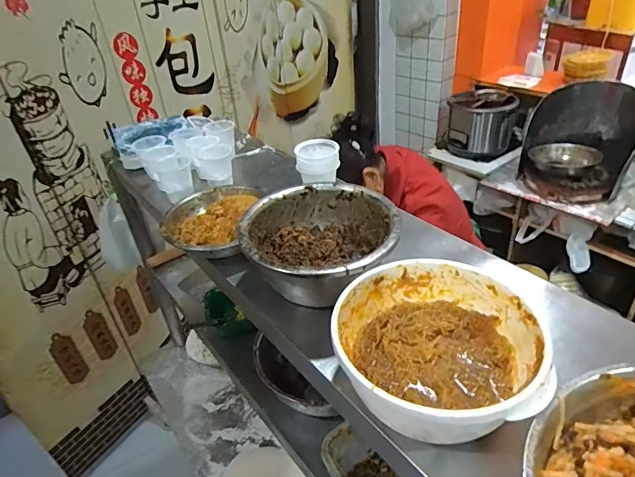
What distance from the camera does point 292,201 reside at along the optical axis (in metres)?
0.570

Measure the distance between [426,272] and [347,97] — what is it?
65.76 inches

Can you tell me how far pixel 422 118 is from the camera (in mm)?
2038

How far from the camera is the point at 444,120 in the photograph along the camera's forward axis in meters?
1.928

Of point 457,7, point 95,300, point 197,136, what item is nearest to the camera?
point 197,136

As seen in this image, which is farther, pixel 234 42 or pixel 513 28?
pixel 513 28

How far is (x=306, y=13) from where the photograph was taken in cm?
159.0

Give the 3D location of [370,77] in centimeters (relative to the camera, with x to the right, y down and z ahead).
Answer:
(24.0, -72.7, 197.5)

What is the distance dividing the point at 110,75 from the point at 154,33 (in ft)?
0.571

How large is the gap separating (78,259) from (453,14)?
157.2 cm

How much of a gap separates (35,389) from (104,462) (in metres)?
0.379

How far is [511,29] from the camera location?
1788 mm

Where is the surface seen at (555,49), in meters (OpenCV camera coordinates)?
(1.093, -0.869, 2.013)

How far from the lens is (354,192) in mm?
562

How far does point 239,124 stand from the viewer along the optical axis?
1535mm

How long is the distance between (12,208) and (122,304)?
507 mm

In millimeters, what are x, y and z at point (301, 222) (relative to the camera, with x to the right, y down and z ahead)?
(-21, -21, 587)

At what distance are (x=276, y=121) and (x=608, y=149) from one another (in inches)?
48.46

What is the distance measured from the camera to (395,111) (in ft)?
6.831

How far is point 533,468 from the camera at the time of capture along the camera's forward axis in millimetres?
287

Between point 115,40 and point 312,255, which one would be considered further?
point 115,40

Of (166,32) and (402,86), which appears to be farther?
(402,86)

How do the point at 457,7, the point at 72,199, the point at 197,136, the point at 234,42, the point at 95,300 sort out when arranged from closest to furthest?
the point at 197,136
the point at 72,199
the point at 95,300
the point at 234,42
the point at 457,7
